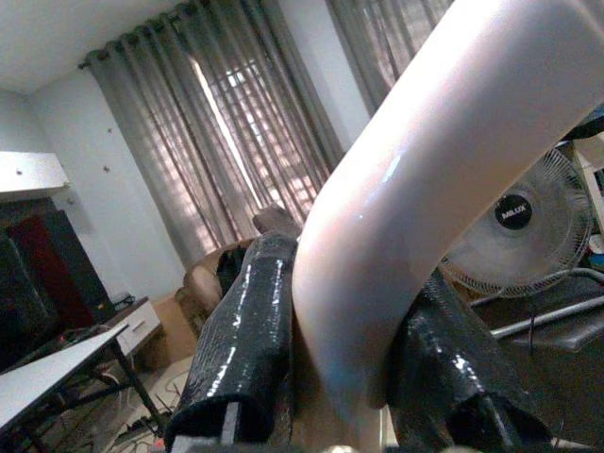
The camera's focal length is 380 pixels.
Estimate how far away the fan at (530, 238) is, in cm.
99.9
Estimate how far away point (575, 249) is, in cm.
100.7
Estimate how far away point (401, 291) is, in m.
0.063
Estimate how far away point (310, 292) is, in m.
0.066
